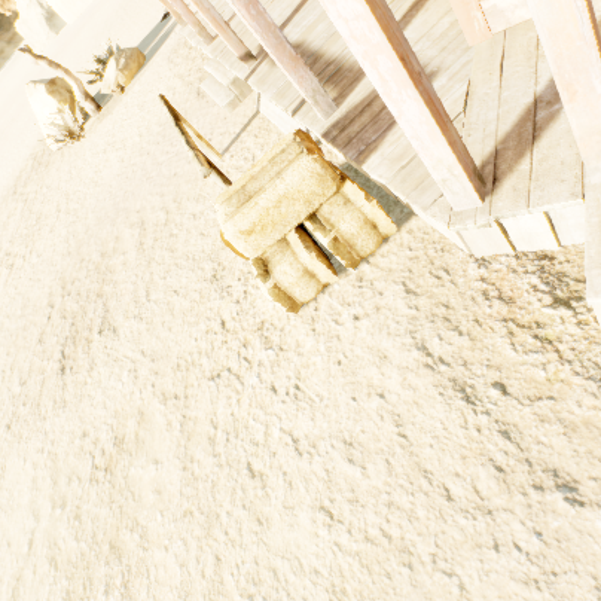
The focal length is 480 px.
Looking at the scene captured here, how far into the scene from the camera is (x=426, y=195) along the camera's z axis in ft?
10.4

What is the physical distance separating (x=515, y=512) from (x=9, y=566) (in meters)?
4.76

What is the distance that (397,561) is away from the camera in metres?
2.60

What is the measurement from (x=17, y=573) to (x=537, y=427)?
4.80 metres

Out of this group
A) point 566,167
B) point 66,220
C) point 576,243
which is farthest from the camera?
point 66,220

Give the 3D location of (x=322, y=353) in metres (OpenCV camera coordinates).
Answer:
(0.15, 0.39, 3.63)

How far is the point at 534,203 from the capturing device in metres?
2.65

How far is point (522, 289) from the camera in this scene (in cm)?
293

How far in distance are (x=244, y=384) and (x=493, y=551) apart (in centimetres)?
216

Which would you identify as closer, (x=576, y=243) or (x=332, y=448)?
(x=576, y=243)

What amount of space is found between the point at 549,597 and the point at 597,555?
272mm

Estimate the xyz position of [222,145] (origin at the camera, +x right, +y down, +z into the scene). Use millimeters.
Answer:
(-1138, -2256, 6720)

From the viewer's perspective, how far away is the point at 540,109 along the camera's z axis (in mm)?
2957

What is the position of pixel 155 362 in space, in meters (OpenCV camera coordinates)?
(-1.52, 0.63, 4.93)

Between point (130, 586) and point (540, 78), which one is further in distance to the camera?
point (130, 586)

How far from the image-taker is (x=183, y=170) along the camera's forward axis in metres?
7.12

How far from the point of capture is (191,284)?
5.28 m

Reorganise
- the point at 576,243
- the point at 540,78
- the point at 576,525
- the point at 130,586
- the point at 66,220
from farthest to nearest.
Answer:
the point at 66,220 → the point at 130,586 → the point at 540,78 → the point at 576,243 → the point at 576,525

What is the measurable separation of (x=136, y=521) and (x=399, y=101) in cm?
369

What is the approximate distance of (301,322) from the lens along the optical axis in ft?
12.9

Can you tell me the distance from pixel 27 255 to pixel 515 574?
1063 cm

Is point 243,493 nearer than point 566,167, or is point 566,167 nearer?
point 566,167

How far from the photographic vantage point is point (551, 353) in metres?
2.65
